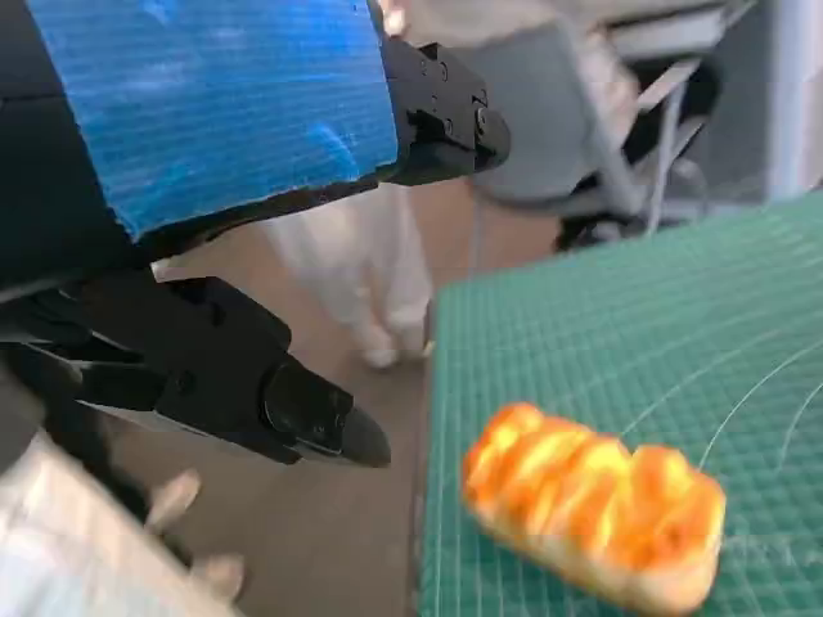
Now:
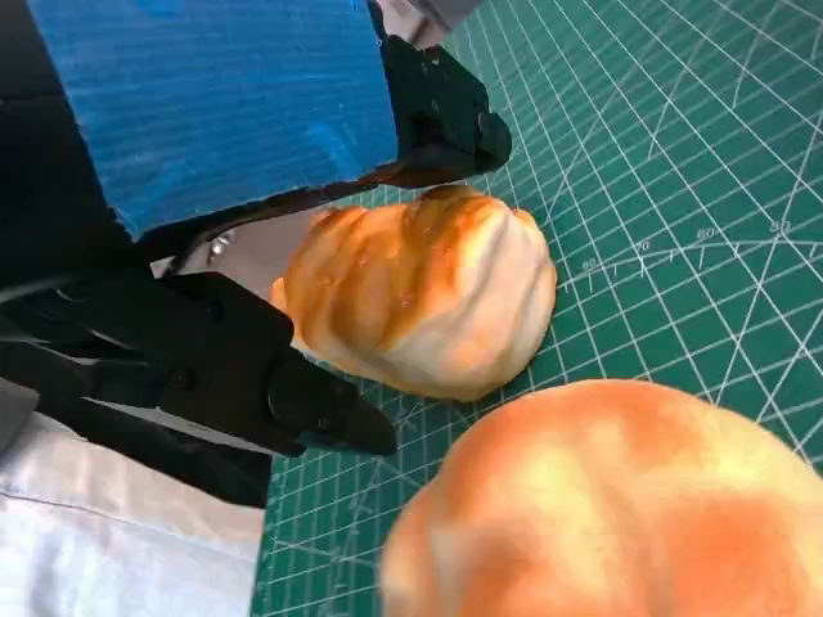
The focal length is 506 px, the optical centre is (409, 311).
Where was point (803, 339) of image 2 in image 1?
out of view
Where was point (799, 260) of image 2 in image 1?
out of view
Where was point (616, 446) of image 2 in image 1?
out of view
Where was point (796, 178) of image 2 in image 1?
out of view
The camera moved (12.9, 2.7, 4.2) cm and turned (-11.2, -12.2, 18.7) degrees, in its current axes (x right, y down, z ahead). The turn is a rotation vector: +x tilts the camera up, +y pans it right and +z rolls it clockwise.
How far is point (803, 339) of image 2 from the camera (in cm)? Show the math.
In image 1: out of view, so can't triangulate
Depth by eye ≈ 10.3 cm
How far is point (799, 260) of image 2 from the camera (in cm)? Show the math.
In image 1: out of view, so can't triangulate
Depth by eye ≈ 11.2 cm
